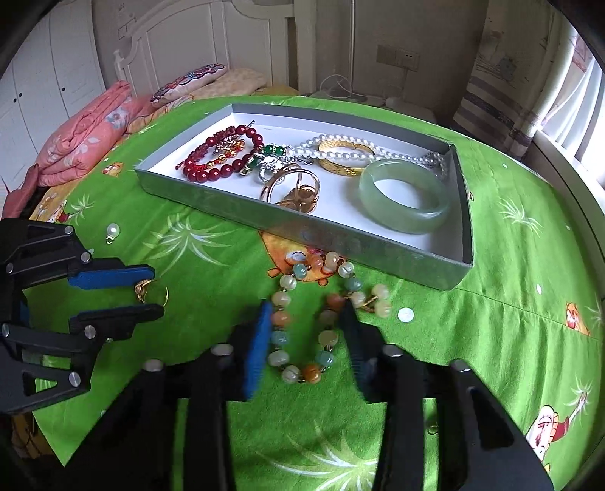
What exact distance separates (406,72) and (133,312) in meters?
1.103

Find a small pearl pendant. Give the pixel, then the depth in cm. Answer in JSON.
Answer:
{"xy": [112, 230], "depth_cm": 16.6}

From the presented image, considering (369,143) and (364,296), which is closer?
(364,296)

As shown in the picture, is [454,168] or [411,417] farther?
[454,168]

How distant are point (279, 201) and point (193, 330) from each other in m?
0.116

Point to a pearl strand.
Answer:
(401,155)

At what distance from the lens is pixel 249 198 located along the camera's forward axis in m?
0.143

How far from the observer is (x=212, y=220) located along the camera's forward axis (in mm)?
178

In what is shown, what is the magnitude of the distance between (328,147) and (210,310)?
189 mm

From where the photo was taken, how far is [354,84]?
32.26 inches

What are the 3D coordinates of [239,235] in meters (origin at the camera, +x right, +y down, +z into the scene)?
(-0.047, -0.010, 0.167)

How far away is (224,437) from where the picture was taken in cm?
4.3

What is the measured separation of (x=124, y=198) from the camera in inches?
8.09

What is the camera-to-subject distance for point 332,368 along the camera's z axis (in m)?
0.112

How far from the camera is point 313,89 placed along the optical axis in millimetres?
874

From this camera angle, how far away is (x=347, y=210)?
0.178 m

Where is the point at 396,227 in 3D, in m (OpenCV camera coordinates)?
(0.067, -0.017, 0.160)

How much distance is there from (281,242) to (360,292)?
6.4 cm

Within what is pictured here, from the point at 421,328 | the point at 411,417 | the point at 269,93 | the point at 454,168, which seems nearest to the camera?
the point at 411,417

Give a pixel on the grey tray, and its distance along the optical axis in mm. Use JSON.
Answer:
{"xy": [340, 242], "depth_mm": 140}
